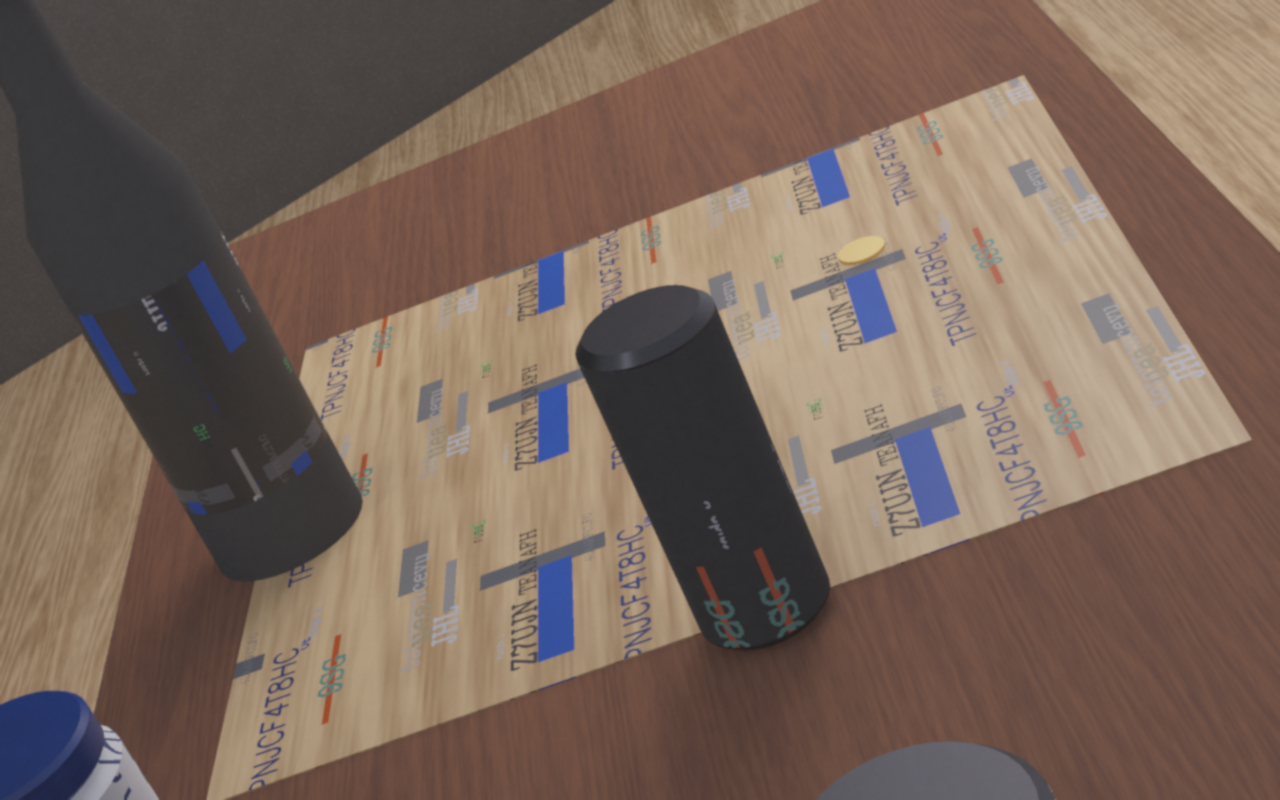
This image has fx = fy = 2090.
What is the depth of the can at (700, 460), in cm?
77.6
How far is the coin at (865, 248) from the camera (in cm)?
102.4
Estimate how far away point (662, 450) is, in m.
0.734
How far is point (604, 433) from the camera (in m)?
0.971
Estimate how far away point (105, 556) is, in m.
2.530
